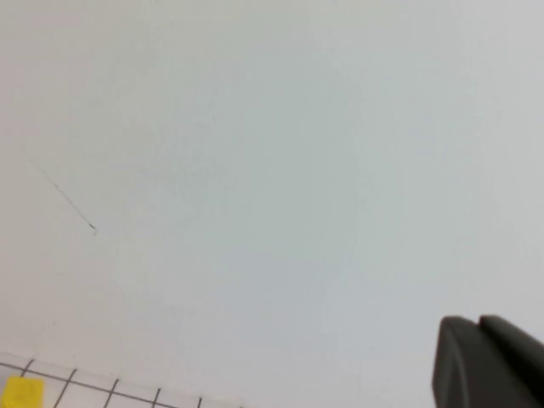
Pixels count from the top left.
Depth estimate for point (279, 117), please. Measure in centimetres.
Answer: approx. 41.5 cm
distance from camera to point (48, 300) (centimetres)?
Answer: approx. 53.1 cm
Can you tell how far point (183, 244) is from the camera (centimetres)?
Answer: approx. 48.3 cm
Point (268, 218) is how far from the camera (centimetres)?
Answer: approx. 46.2 cm
What depth does the camera see point (64, 228) at (centimetres)?
Answer: approx. 48.6 cm
Depth reading at point (212, 221) (centimetres)?
Answer: approx. 46.9 cm
At what distance from the camera does point (523, 263) appear (centimetres)?
Answer: approx. 46.3 cm
